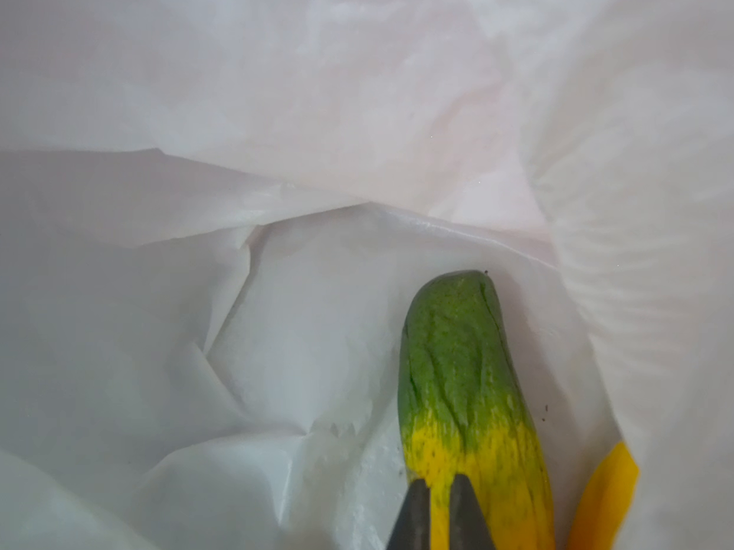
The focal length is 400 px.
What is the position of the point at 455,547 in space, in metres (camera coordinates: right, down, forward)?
(0.016, 0.046, 0.069)

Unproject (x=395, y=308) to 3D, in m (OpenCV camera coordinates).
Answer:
(0.015, 0.015, 0.194)

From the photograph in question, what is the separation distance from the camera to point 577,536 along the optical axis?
12.8cm

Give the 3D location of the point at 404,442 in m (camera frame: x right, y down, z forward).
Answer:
(0.014, 0.055, 0.140)

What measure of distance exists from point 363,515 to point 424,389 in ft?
0.19

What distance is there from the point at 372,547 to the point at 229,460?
67mm

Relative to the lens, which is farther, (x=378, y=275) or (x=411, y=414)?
(x=378, y=275)

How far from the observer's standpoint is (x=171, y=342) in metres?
0.21

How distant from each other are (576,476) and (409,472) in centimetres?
6.9

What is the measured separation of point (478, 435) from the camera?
0.12 metres

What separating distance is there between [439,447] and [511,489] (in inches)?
0.98

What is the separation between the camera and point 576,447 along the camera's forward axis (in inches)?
5.90

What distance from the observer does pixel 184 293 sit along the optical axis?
22.0 centimetres

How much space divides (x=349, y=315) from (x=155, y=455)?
95mm

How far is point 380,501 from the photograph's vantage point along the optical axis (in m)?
0.16

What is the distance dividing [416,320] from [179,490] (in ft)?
0.37

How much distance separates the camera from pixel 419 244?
0.21m

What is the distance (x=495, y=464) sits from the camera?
11.8cm

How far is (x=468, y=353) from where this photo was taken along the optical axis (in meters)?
0.14
